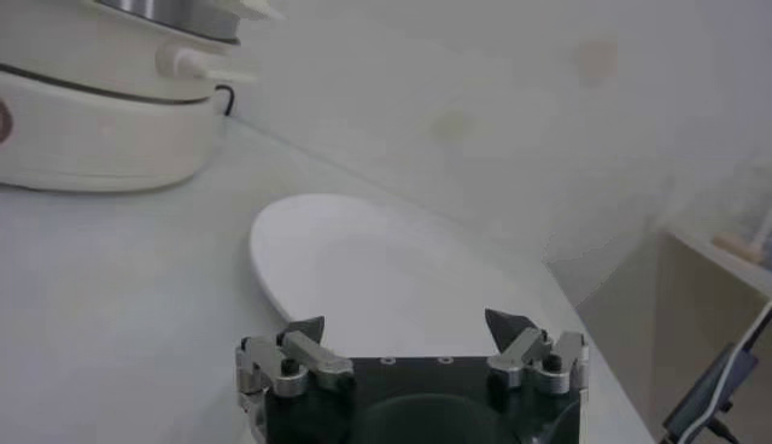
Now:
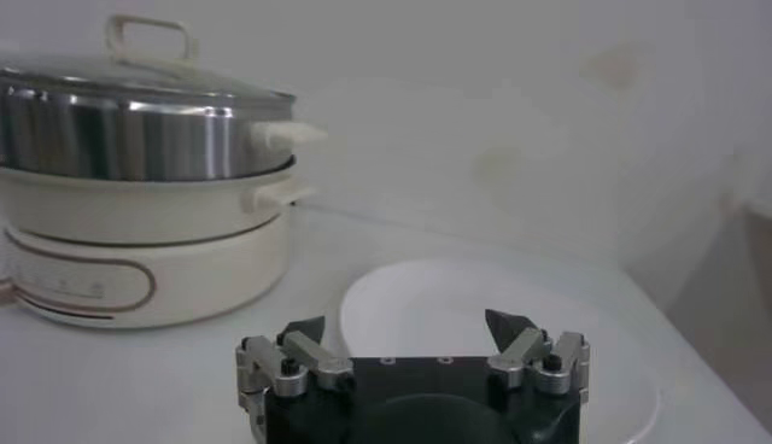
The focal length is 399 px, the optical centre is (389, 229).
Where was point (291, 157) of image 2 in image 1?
[234, 38]
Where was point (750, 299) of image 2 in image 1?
[643, 316]
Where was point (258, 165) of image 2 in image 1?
[191, 22]
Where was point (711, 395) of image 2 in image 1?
[604, 387]
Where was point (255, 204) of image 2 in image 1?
[175, 65]
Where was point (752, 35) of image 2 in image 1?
[716, 69]
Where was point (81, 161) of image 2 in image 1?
out of view
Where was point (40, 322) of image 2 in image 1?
out of view
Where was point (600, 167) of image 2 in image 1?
[552, 158]
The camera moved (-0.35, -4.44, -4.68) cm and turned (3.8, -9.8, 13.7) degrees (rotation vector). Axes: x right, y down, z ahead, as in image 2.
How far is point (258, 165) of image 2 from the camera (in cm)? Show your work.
Same point in image 1: (191, 22)
Lens distortion: small
With the camera's turn undone = (191, 22) rotated by (-3.8, 9.8, -13.7) degrees = (238, 107)
Disparity in y = 107 - 165 = -58 px
Pixels from centre = 107 - 229 = -122 px
Depth = (focal length * move down - pixels from centre * move ahead) / disparity = (399 * (-4.44) - (-122) * (-4.68)) / (-58) = (-1771.56 - 570.96) / (-58) = -2342.52 / (-58) = 40.4 cm
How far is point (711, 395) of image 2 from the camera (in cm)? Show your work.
Same point in image 1: (604, 387)
Lens distortion: small
With the camera's turn undone = (604, 387) rotated by (-3.8, 9.8, -13.7) degrees = (751, 367)
Disparity in x = 751 - 711 = 40 px
Pixels from centre = 751 - 389 = 362 px
Depth = (focal length * move right - pixels from centre * move ahead) / disparity = (399 * (-0.35) - 362 * (-4.68)) / 40 = (-139.65 - (-1694.16)) / 40 = 1554.51 / 40 = 38.9 cm
